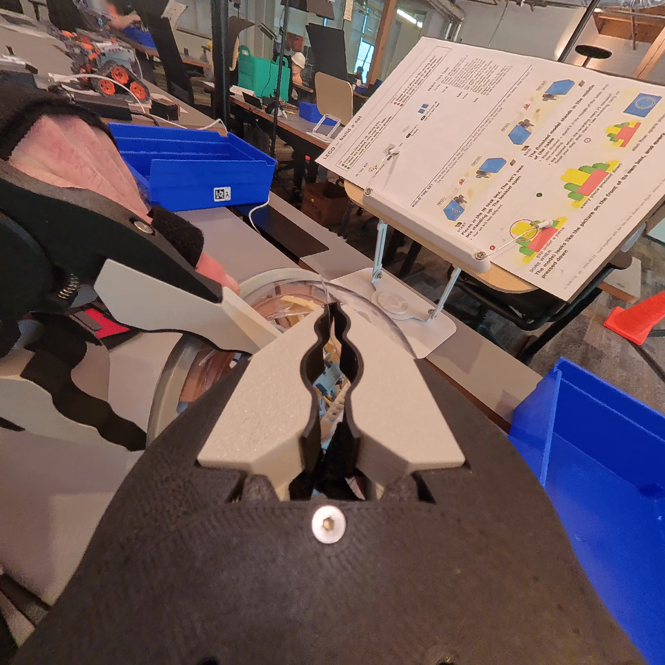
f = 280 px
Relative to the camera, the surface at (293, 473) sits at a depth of 2.9 in.
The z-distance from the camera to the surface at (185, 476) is 2.4 in.
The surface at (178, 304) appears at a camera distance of 4.4 in.
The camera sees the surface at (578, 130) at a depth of 14.0 in.
